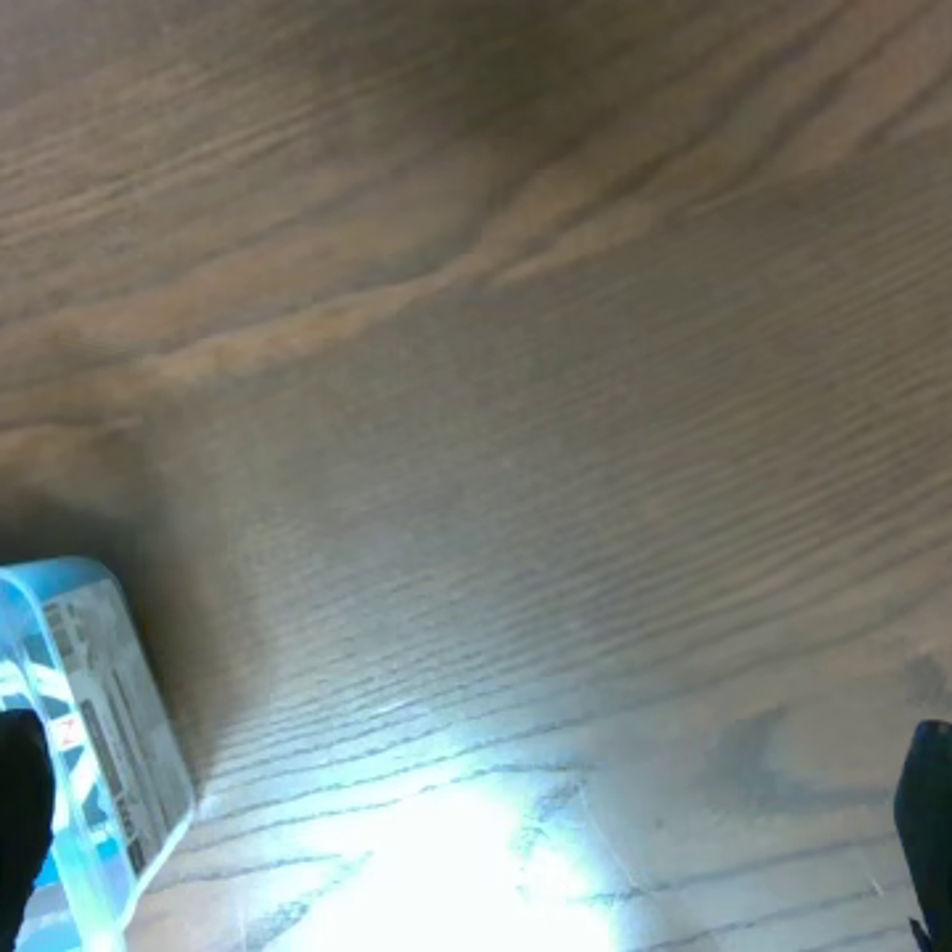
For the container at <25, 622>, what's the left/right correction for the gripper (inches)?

5.2 to the left

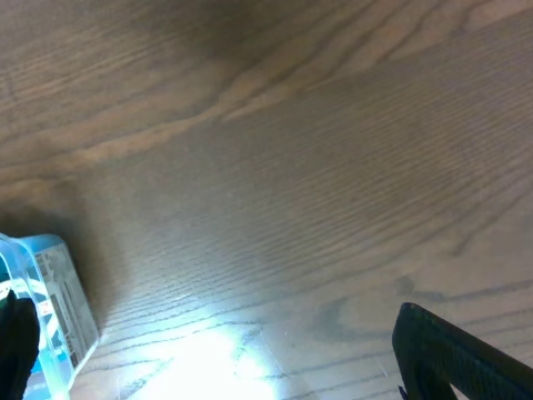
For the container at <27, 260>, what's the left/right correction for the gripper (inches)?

5.2 to the left

